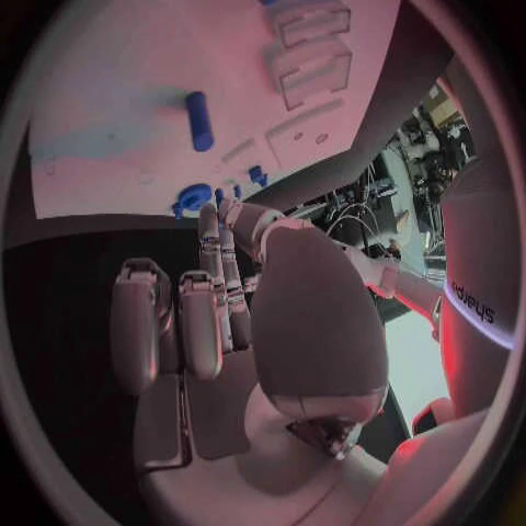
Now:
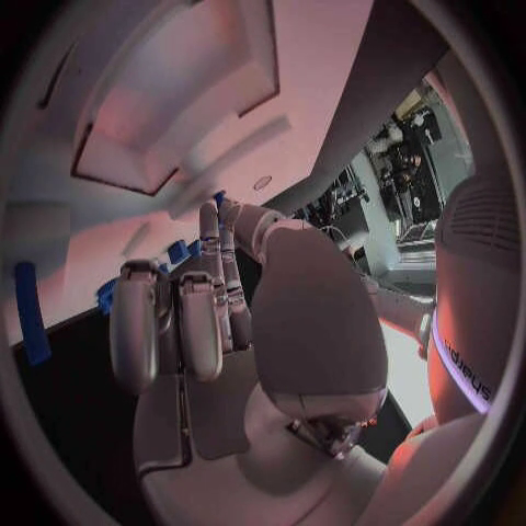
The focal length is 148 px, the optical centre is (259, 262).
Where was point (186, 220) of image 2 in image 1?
[271, 153]
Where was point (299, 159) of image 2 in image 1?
[344, 133]
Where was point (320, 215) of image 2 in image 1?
[352, 202]
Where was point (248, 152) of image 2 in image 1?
[319, 118]
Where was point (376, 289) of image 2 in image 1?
[398, 269]
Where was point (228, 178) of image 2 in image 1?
[305, 130]
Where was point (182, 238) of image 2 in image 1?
[260, 169]
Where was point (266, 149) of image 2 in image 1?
[328, 119]
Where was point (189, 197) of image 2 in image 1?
[282, 134]
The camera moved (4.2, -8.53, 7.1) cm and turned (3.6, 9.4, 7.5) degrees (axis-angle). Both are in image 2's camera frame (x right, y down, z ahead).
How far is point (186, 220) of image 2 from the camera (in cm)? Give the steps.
Same point in image 1: (271, 153)
Lens distortion: too large to triangulate
Estimated depth: about 14.0 cm
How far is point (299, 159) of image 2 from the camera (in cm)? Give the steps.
Same point in image 1: (344, 133)
Lens distortion: too large to triangulate
Estimated depth: about 15.6 cm
